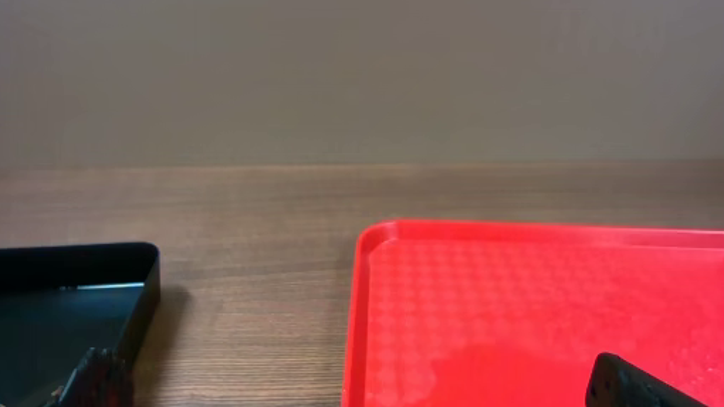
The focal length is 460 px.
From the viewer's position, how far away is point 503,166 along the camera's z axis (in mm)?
613

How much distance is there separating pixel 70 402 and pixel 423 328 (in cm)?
29.2

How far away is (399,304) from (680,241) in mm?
291

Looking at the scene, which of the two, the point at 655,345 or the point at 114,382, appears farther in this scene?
the point at 655,345

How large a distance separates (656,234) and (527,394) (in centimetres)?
25.1

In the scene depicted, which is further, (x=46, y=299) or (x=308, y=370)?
(x=46, y=299)

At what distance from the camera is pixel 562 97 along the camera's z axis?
598mm

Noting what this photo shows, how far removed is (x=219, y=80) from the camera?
560mm

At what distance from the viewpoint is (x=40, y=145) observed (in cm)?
58.4

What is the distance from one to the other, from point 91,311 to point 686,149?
742mm

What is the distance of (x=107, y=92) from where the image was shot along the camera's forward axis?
55.9cm

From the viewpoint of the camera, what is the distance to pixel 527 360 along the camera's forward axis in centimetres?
31.6

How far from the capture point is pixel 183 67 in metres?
0.551

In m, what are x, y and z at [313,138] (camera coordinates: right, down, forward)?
(-0.064, -0.084, 0.602)

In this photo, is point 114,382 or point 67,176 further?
point 67,176

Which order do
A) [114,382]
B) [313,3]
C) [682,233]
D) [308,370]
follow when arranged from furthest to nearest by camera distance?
[313,3] > [682,233] > [308,370] > [114,382]

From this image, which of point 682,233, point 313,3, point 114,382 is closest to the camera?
point 114,382

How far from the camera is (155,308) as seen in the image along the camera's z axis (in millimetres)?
353

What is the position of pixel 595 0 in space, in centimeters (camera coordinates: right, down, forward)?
(27.4, -23.8, 54.6)

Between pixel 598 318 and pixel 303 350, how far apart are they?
228 millimetres

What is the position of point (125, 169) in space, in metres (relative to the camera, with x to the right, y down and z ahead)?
(-0.304, -0.044, 0.592)

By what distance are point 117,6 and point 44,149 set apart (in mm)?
213

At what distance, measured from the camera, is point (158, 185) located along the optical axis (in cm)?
55.6
